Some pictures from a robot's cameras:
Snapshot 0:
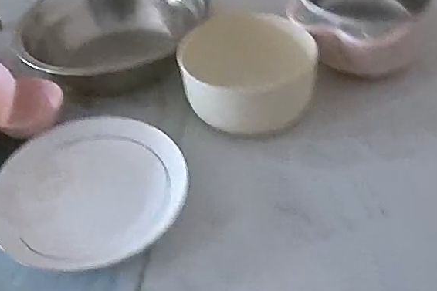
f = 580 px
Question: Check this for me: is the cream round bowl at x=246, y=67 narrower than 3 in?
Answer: No

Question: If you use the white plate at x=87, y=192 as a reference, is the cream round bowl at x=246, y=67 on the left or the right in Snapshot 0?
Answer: right

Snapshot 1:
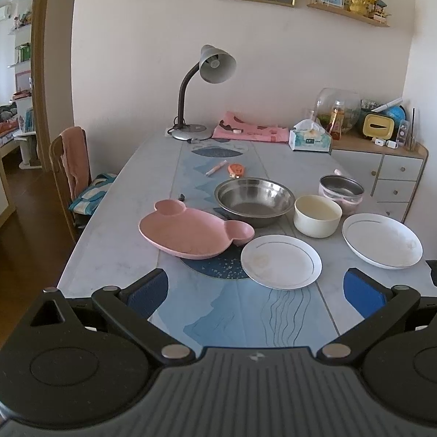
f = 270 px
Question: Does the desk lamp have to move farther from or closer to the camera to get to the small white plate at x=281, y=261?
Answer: closer

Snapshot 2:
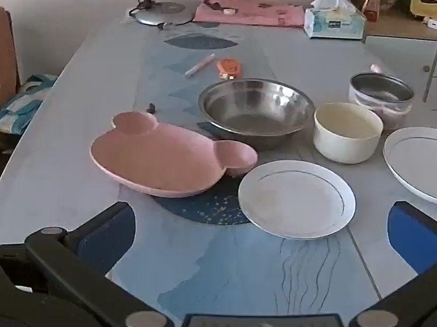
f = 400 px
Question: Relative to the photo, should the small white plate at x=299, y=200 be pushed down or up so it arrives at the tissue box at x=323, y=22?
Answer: up

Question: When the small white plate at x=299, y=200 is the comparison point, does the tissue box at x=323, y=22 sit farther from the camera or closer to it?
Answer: farther

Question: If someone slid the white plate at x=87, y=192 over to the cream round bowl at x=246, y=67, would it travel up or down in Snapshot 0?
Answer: up

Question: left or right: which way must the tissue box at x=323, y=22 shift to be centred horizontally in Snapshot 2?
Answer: left

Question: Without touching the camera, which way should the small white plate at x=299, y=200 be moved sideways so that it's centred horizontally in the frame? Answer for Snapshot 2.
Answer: left

